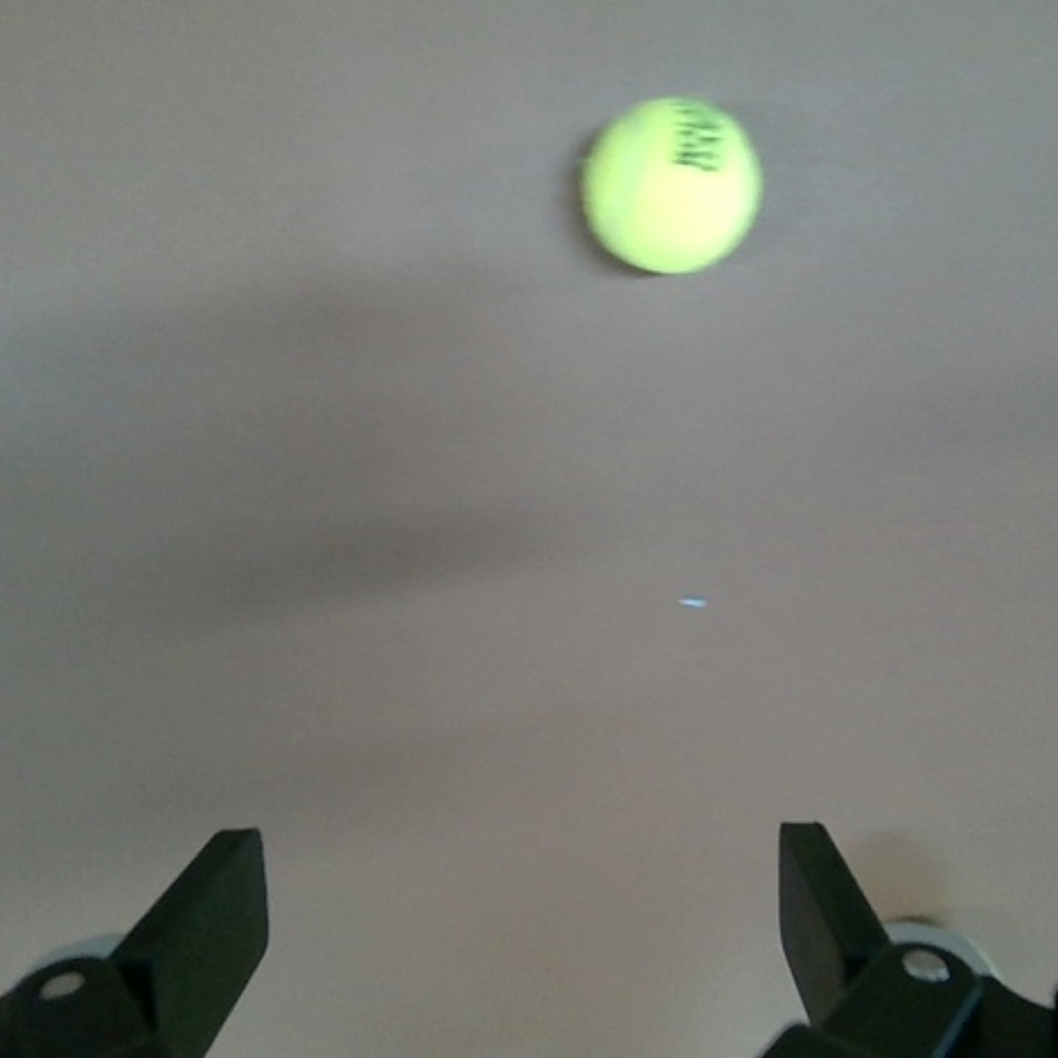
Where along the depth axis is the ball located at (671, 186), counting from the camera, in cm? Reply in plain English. In camera coordinates, the ball located at (671, 186) has a depth of 33.1 centimetres.
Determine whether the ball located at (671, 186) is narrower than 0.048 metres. no
